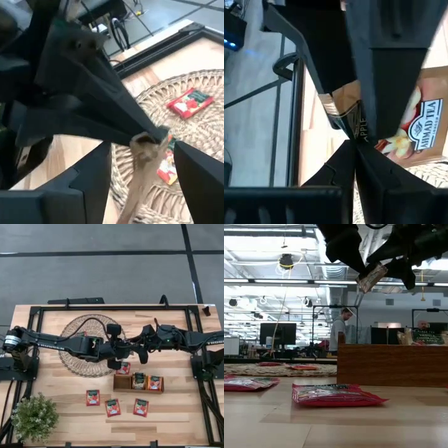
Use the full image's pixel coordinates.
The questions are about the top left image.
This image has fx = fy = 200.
Looking through the wrist camera, the vertical separation between the gripper's forward line and the hanging sachet at column 167, row 169 is 14.6 cm down.
With respect to the fingers, the hanging sachet at column 167, row 169 is located on the right.
The gripper's remaining advance to be level with the hanging sachet at column 167, row 169 is 18.3 cm.
